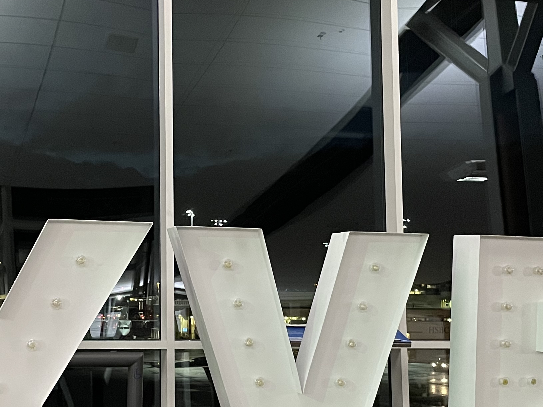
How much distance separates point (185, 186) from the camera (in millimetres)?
7329

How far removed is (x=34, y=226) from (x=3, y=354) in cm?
310

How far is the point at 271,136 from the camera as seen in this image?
768 cm

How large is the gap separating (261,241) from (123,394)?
9.87ft

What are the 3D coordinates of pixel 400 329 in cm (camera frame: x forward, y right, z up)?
(744, 107, -106)

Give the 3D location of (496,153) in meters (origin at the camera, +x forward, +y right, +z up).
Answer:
(8.31, 2.04, 0.44)

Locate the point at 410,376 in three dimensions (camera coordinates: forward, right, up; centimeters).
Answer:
(764, 119, -149)

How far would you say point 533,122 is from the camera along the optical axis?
8.50 meters

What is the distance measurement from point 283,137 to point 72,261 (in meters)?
3.87

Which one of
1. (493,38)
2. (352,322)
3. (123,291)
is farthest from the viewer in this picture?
(493,38)

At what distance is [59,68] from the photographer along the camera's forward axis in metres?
7.23

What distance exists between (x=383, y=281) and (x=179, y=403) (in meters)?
3.03

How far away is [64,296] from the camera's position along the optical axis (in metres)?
4.05

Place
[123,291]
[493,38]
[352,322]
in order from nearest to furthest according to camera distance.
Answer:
[352,322]
[123,291]
[493,38]

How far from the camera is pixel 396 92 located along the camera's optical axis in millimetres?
7893

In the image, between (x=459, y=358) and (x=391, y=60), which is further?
(x=391, y=60)

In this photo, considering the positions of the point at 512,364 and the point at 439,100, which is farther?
the point at 439,100

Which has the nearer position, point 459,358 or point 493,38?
point 459,358

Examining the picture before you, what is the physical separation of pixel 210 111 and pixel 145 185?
85cm

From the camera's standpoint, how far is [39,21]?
7.25m

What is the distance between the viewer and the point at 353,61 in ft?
26.5

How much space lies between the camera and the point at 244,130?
7.59 meters

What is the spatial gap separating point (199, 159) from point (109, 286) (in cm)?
338
